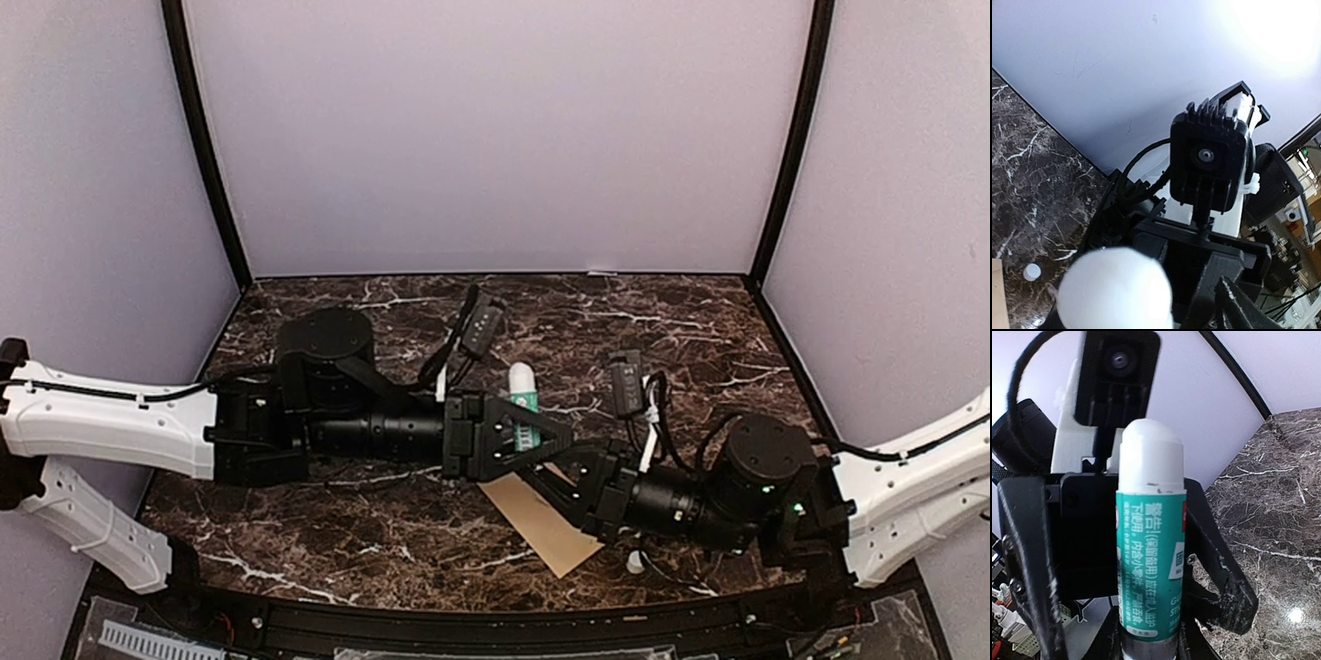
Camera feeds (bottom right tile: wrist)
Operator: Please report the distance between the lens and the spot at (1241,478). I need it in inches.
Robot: 25.5in
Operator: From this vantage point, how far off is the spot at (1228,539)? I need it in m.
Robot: 0.506m
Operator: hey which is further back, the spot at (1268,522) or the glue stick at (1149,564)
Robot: The spot at (1268,522)
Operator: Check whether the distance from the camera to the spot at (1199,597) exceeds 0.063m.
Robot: Yes
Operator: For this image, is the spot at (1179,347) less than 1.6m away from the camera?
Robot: Yes
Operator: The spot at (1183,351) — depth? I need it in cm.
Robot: 71.7cm
